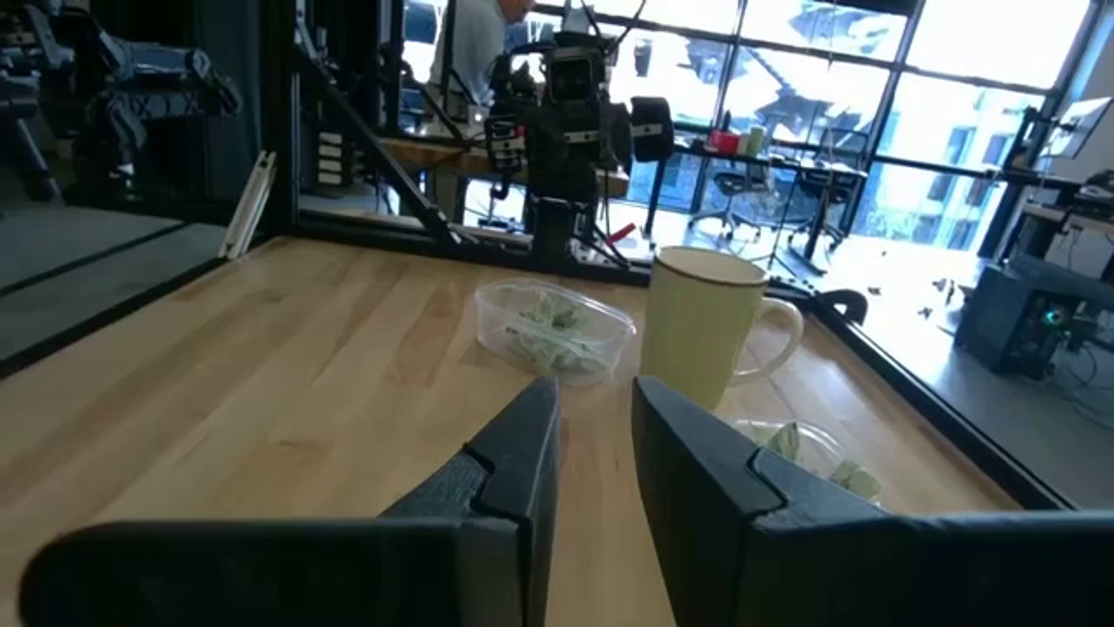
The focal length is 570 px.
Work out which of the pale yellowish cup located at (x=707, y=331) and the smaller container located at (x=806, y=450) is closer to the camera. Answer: the smaller container
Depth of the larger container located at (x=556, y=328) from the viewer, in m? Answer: approximately 0.531 metres
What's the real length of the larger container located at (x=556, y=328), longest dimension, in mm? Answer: approximately 144 millimetres
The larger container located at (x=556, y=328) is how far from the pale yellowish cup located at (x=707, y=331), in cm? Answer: approximately 14.6 centimetres
